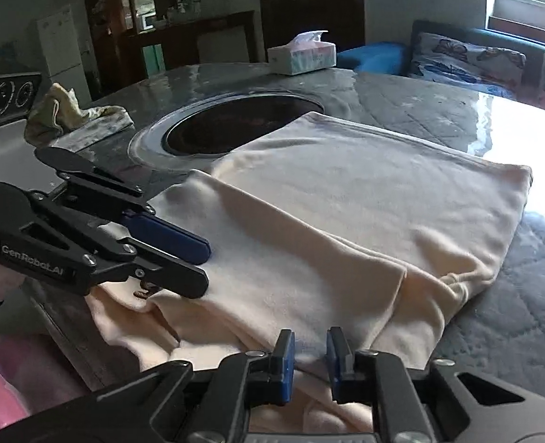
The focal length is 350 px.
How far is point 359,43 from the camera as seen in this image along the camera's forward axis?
2169mm

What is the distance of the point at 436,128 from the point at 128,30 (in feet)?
15.136

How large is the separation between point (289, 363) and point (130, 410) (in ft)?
0.193

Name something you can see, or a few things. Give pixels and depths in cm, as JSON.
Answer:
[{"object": "round black cooktop", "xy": [239, 126], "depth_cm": 48.1}, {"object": "crumpled rag", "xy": [74, 112], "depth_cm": 59.3}, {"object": "garment", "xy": [356, 192], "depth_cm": 29.0}, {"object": "tissue box", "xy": [302, 56], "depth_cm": 66.4}]

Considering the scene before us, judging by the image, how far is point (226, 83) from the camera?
69.6 cm

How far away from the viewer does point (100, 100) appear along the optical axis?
0.841m

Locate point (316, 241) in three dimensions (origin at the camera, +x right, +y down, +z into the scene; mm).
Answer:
(27, 13, 219)

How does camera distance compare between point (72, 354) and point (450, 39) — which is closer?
point (72, 354)

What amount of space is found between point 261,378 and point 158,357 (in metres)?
0.102

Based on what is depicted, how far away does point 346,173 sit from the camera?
12.50 inches

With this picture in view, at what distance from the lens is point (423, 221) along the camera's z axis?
24.6 cm

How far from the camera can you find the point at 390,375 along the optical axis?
0.257 feet

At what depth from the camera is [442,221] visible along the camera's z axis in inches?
9.63

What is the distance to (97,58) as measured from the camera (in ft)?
13.112

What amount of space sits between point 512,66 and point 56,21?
455.9cm

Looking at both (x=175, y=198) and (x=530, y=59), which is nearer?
(x=175, y=198)

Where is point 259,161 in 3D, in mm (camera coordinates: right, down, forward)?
(-14, -61, 357)

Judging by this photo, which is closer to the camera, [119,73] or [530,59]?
[530,59]
